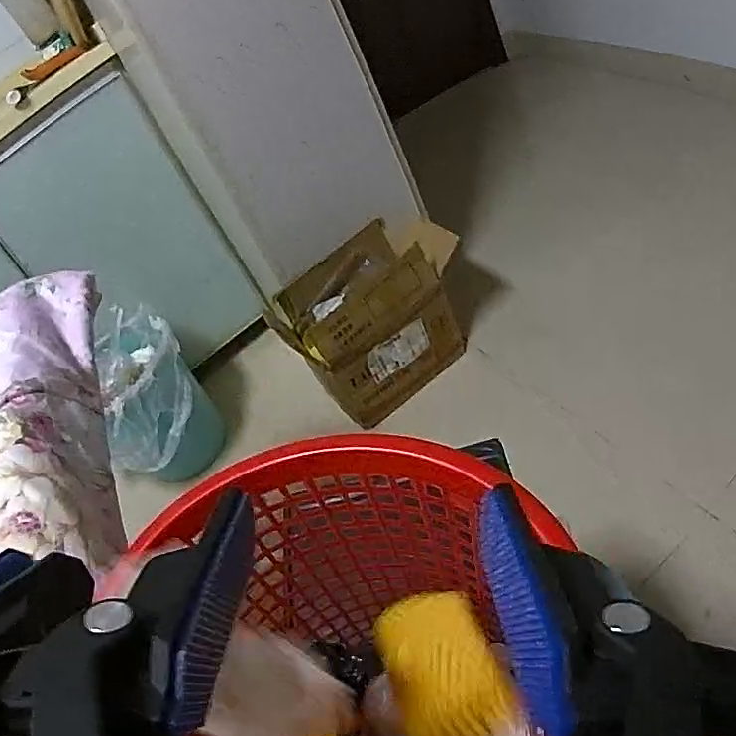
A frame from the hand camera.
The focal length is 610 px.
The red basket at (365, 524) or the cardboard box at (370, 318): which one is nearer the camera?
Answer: The red basket.
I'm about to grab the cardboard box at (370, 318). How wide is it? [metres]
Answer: Around 0.318 metres.
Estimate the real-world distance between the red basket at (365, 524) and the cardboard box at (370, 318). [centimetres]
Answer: Around 77.0 centimetres.
